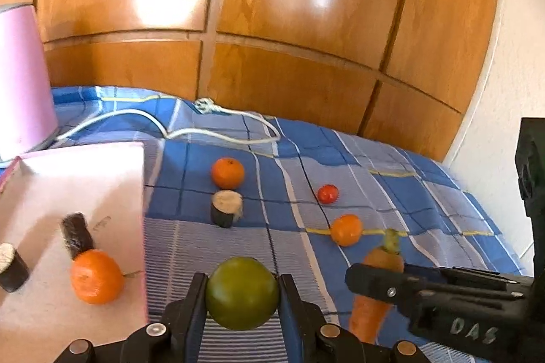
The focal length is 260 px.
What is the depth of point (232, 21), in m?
0.383
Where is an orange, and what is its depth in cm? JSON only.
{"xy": [96, 279], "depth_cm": 15.2}
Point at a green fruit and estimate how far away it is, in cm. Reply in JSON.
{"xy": [242, 292], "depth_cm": 10.1}
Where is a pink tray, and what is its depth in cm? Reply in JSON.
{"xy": [26, 202], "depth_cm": 22.2}
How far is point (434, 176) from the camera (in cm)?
48.9
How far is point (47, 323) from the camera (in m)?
0.141
